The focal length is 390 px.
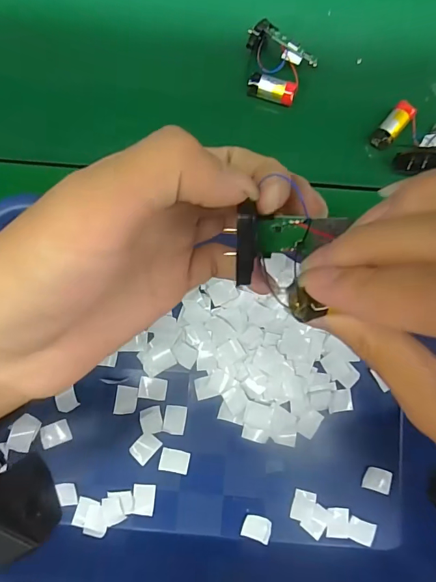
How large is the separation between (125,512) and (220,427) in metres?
0.086

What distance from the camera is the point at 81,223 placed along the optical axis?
0.338ft

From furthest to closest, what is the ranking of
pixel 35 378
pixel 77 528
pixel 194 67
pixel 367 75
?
pixel 194 67 → pixel 367 75 → pixel 77 528 → pixel 35 378

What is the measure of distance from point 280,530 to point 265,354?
0.398 feet

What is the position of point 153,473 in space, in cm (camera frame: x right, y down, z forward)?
(-4.5, 12.8, 27.4)

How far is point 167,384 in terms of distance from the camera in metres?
0.280

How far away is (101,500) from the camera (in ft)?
0.889

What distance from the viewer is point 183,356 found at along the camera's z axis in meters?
0.282

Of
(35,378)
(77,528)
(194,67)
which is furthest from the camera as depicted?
(194,67)

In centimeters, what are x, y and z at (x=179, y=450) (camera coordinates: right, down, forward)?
(-2.7, 11.2, 27.6)

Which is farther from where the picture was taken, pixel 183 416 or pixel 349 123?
pixel 349 123

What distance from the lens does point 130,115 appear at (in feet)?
1.444

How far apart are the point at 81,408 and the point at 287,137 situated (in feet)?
0.894

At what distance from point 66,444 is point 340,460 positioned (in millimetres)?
195

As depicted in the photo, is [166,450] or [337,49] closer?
[166,450]

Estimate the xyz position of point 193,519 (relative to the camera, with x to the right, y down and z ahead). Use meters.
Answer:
(-0.017, 0.160, 0.273)

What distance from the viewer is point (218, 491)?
0.274 meters

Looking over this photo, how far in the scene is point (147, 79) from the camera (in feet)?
1.432

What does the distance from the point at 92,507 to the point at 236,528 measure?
0.102 m

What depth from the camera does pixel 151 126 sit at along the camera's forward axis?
45.1 cm

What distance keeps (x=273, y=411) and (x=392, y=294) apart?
19.3cm

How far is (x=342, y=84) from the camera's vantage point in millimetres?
317

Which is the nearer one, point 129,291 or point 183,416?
point 129,291
